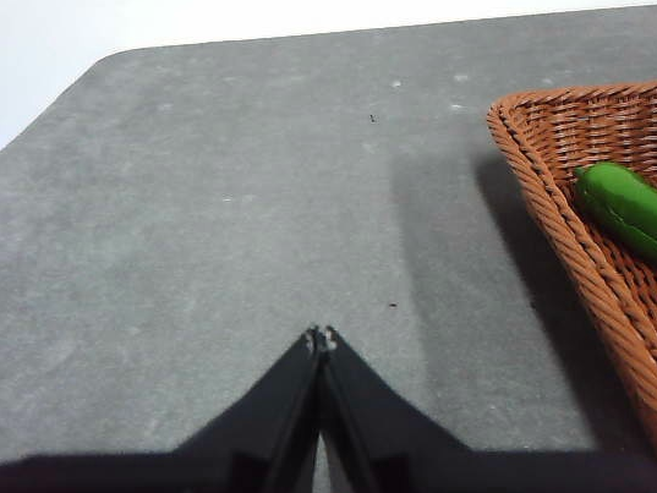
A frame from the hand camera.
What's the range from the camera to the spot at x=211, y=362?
The camera sees the spot at x=211, y=362 at a depth of 0.282 metres.
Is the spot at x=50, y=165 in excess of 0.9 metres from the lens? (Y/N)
N
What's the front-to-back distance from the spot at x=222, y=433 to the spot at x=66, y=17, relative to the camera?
The distance from the camera to the spot at x=66, y=17 minus the distance to the spot at x=222, y=433 comes out to 0.620 metres.
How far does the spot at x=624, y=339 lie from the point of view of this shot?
The image puts the spot at x=624, y=339 at a depth of 0.195 metres.
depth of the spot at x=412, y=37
Along the camera's viewing axis, the spot at x=412, y=37 is 0.676 metres out.
